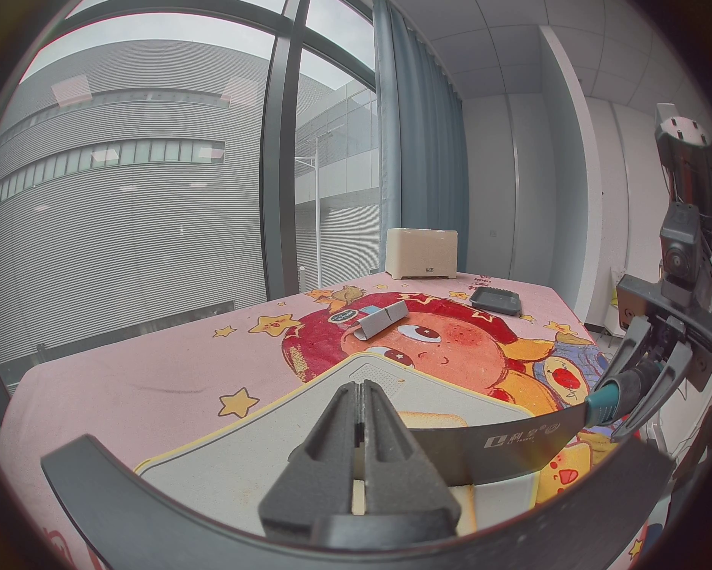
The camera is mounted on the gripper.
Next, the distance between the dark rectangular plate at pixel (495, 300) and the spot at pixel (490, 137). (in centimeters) ~284.8 centimeters
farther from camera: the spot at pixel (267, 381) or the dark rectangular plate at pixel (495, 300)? The dark rectangular plate at pixel (495, 300)
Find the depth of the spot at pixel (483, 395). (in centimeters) ~14.9 centimeters
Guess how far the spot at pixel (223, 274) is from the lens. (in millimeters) ~679 millimeters
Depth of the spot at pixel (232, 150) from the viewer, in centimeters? ~59.4 centimeters
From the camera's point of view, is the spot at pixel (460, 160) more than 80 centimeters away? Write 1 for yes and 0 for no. 1
